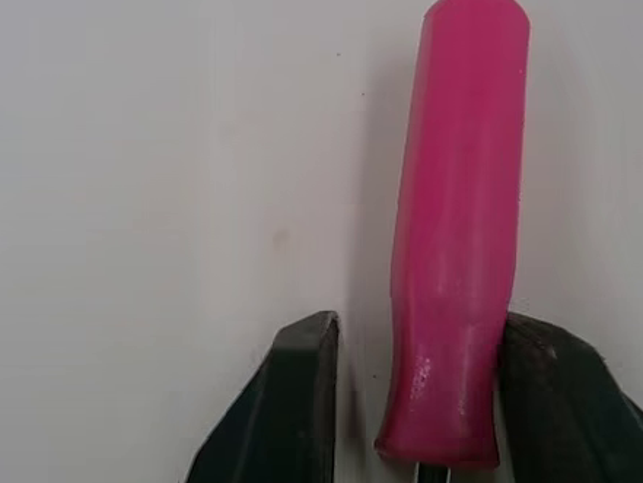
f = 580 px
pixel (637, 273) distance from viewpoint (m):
0.105
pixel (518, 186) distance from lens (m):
0.097
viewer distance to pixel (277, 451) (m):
0.064
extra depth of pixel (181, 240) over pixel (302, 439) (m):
0.052
